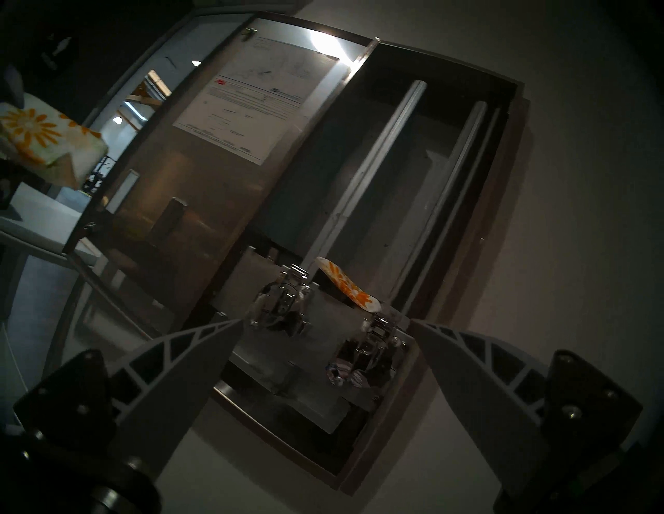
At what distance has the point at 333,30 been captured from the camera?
18.18 inches

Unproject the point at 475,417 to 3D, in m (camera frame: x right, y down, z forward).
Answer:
(0.044, 0.048, 0.066)

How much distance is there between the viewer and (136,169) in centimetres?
41.2

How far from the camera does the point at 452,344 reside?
0.263 ft

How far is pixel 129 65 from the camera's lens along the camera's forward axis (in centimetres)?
121.9

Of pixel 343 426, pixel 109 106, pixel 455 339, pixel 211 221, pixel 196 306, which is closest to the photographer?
pixel 455 339

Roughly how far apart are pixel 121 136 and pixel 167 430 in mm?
3940

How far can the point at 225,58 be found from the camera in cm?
46.3

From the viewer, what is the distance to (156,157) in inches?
16.36

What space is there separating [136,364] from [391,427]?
0.318 m

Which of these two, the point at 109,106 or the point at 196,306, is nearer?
the point at 196,306

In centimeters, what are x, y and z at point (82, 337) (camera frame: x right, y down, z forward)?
(-49.3, 16.7, 41.6)

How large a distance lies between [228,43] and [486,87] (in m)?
0.530

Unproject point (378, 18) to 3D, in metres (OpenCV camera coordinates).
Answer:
(0.132, -0.615, 0.556)

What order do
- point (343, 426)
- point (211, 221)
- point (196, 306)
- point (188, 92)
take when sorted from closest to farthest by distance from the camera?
point (343, 426)
point (196, 306)
point (211, 221)
point (188, 92)

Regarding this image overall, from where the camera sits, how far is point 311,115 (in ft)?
1.372

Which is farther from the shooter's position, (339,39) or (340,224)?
(339,39)

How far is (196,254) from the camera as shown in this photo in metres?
0.373

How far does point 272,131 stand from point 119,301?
377mm

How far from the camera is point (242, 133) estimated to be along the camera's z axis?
1.366 feet

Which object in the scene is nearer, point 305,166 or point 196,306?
point 196,306

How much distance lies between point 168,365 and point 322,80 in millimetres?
511

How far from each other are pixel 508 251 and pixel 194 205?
1.589 ft
